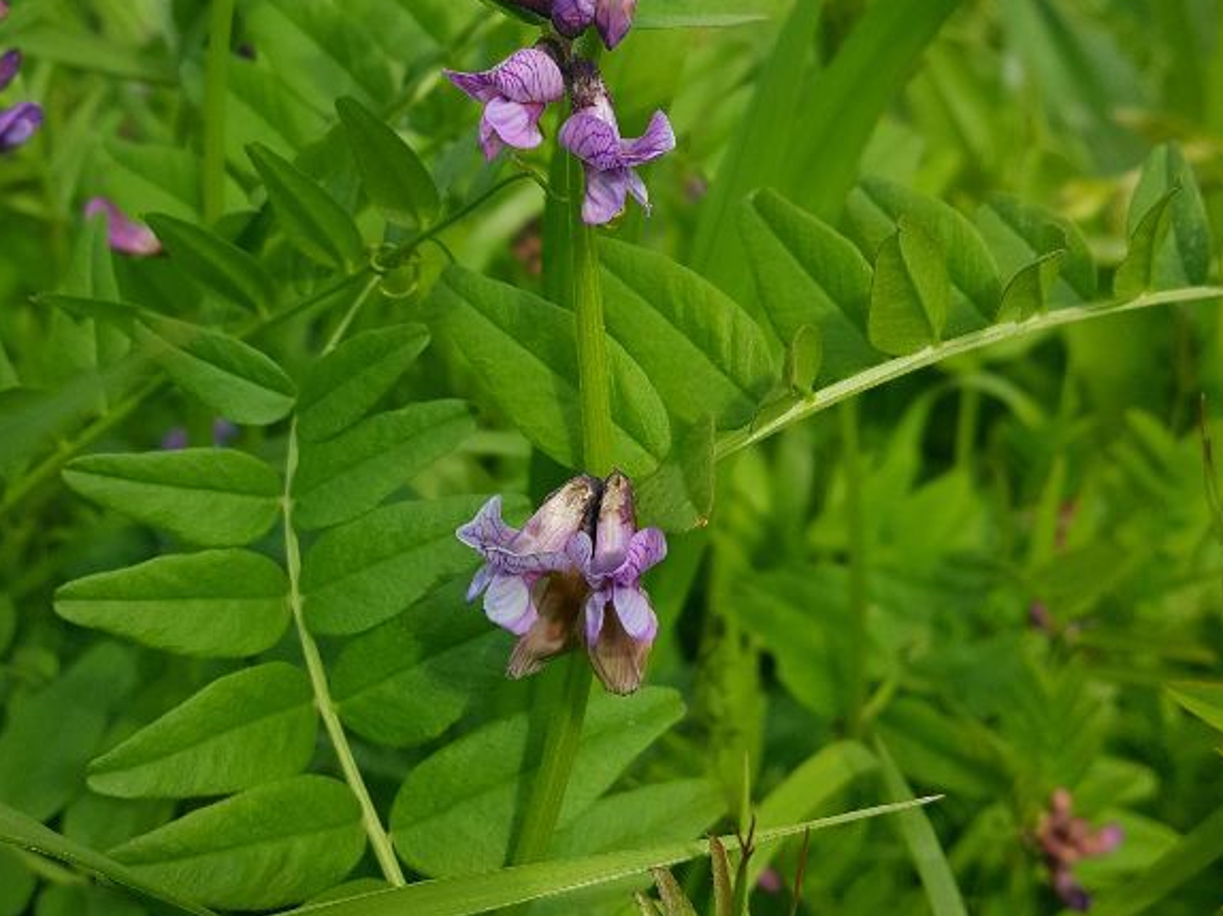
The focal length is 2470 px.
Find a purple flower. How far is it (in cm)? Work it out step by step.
Pixel: (572, 580)
Endpoints: (497, 497), (640, 682)
Span in the image = √((640 - 497)² + (682 - 497)²) = 234 px
True span ≈ 1.6 cm
Distance from the camera = focal length × true span / span in the image = 2470 × 1.6 / 234 = 16.9 cm
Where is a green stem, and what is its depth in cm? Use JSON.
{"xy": [565, 669], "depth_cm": 17.1}
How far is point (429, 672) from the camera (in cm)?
18.7
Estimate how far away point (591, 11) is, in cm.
16.7
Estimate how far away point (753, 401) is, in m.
0.187
